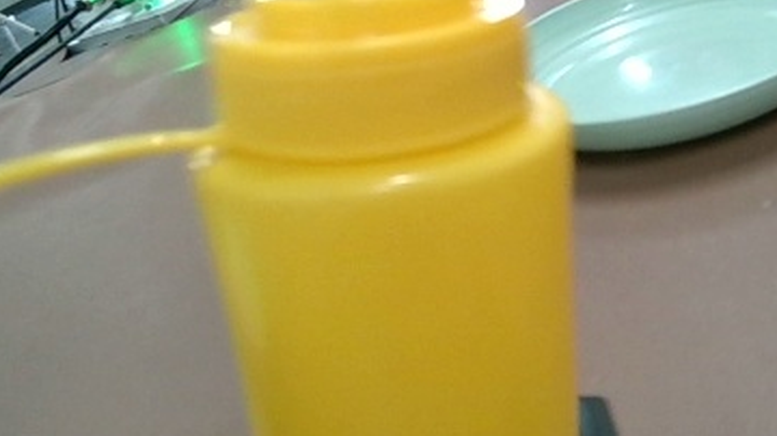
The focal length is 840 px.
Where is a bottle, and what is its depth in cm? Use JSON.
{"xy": [387, 169], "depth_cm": 8.5}
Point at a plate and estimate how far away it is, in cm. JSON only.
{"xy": [674, 55], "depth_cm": 43.3}
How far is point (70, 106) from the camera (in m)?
0.806
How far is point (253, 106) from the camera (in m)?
0.086
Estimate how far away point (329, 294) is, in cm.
8.7
